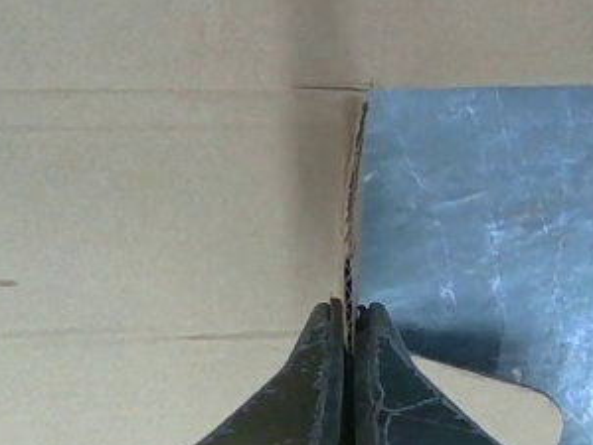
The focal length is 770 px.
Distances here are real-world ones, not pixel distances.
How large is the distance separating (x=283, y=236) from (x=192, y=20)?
5.0 centimetres

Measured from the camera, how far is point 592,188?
17.4 cm

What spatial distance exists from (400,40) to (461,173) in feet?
0.11

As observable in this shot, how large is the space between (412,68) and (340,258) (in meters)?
0.05

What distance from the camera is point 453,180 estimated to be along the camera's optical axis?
17.0 cm

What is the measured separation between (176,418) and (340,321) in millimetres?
80

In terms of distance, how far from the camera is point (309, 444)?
0.267ft

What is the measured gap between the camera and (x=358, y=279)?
180mm

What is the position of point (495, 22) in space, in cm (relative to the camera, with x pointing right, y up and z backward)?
(4.0, 4.0, -15.2)

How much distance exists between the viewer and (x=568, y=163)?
17.0 centimetres

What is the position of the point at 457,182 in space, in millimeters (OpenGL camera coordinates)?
(36, 9, -170)

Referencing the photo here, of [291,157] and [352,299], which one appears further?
[352,299]

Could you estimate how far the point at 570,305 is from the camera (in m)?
0.19

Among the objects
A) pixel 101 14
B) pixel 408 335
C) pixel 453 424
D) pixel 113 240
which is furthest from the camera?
pixel 408 335

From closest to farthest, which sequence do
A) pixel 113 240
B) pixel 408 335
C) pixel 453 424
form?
pixel 453 424 < pixel 113 240 < pixel 408 335

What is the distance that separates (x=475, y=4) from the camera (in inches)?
5.88

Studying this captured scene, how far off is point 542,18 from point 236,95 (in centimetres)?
6.3

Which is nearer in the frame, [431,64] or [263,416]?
[263,416]

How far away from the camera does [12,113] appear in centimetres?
15.4

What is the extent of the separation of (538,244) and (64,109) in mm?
109

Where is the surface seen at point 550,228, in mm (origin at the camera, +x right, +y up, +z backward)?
(60, -1, -178)

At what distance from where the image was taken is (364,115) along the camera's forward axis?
6.26 inches

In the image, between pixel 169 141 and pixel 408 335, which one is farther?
pixel 408 335
